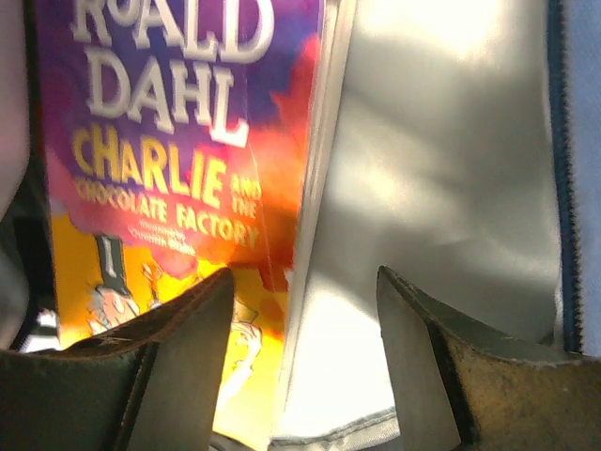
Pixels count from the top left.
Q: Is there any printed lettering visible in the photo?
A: Yes, there is.
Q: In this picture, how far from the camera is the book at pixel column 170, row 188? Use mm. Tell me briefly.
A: 143 millimeters from the camera.
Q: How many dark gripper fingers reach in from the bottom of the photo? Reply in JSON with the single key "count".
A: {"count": 2}
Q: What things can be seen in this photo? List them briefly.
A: A Roald Dahl book, a pale grey surface, dark blue edging with stitching, and two dark gripper fingers.
